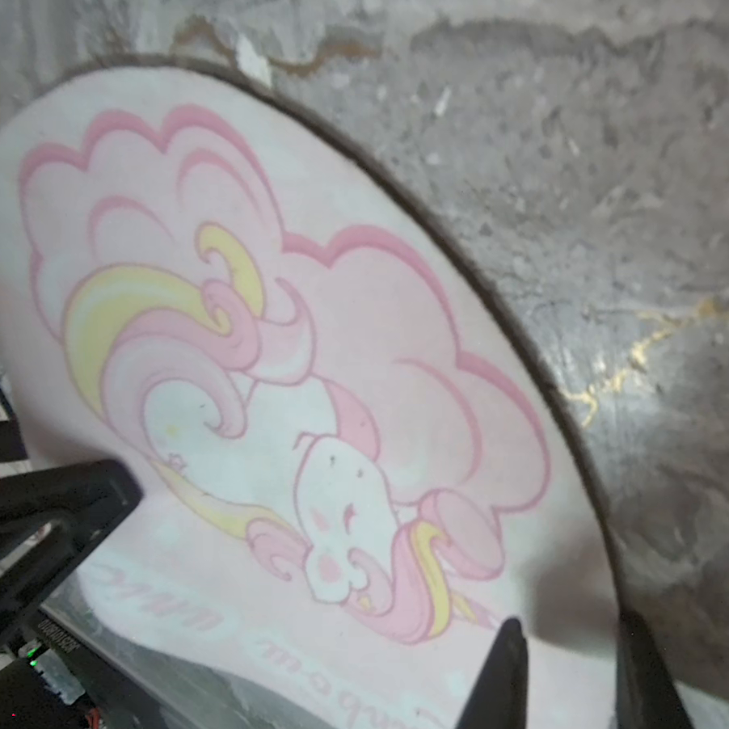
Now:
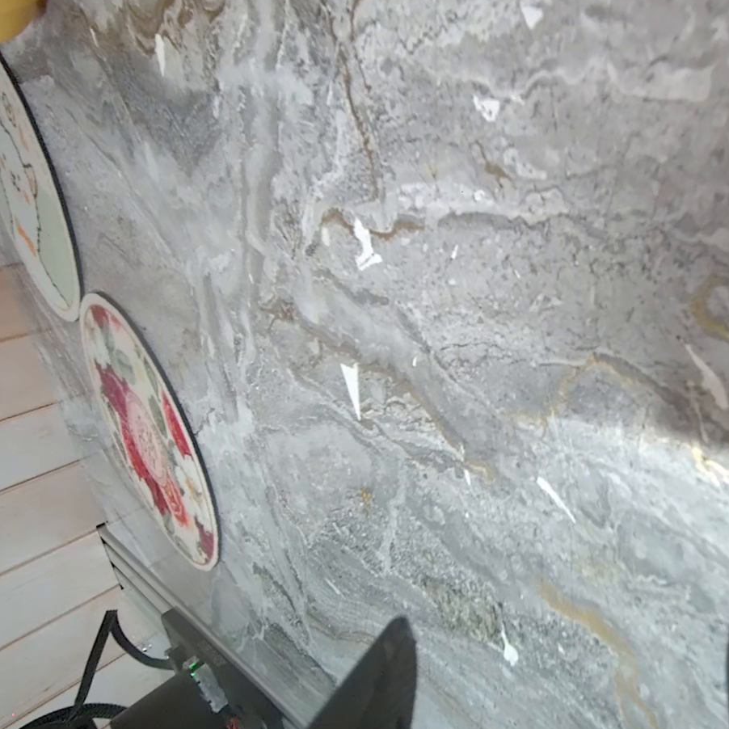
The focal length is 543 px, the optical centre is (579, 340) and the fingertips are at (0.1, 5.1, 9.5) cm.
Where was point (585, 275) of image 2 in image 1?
[727, 149]
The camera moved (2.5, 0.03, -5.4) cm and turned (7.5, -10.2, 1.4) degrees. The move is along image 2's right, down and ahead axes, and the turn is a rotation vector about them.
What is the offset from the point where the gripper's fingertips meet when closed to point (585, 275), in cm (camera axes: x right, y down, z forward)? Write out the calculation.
In image 1: (727, 149)
Lens distortion: small
Without the rotation = (727, 149) rotated by (-7.5, 10.2, -1.4) degrees = (825, 211)
Parallax in x = 825 − 585 = 240 px
Pixels from centre = 825 − 579 = 246 px
Depth = (focal length × move right − pixels from centre × move ahead) ÷ parallax = (543 × 2.5 − 246 × (-5.4)) ÷ 240 = (1357.5 − (-1328.4)) ÷ 240 = 2685.9 ÷ 240 = 11.2 cm
Right of the camera = (x − centre x) × depth ÷ focal length = (585 − 579) × 11.2 ÷ 543 = 0.1 cm
Down from the camera = (y − centre y) × depth ÷ focal length = (275 − 340) × 11.2 ÷ 543 = -1.3 cm
Offset = (right, down, depth) − fingertips = (0.1, -1.3, 11.2) − (0.1, 5.1, 9.5) = (0.0, -6.4, 1.7) cm
Between the fingers? no
